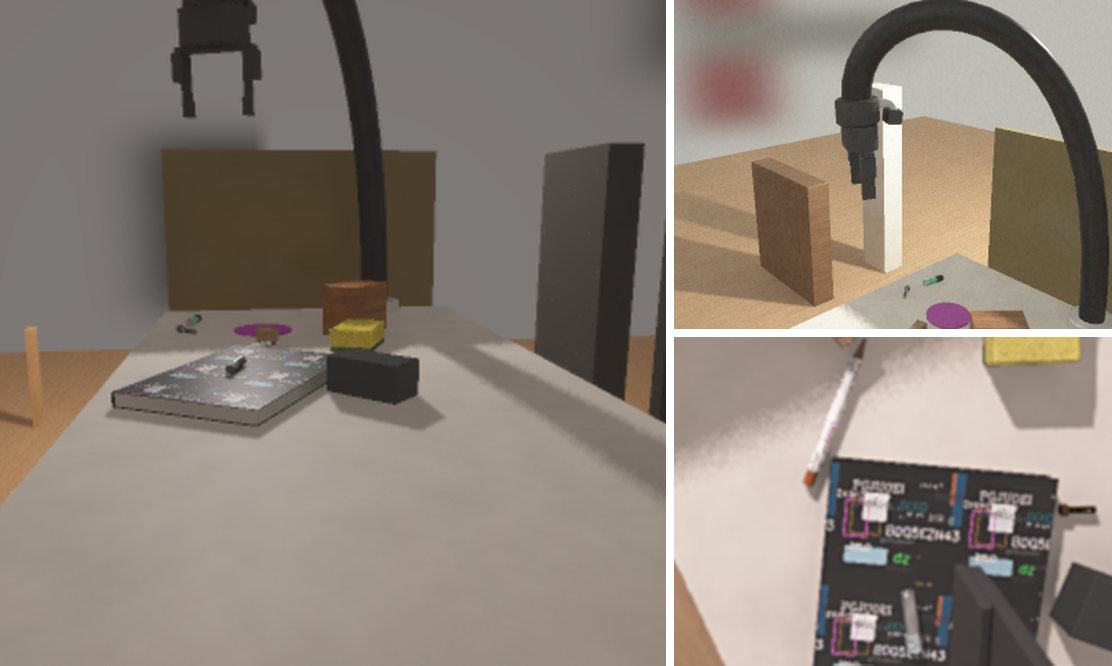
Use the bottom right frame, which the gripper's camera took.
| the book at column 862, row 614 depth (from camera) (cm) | 42.2 |
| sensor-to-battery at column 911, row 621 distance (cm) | 41.6 |
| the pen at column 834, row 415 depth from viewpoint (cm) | 39.7 |
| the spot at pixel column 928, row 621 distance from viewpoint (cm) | 42.8 |
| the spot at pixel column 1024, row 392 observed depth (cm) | 41.9 |
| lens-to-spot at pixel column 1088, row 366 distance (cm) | 42.0 |
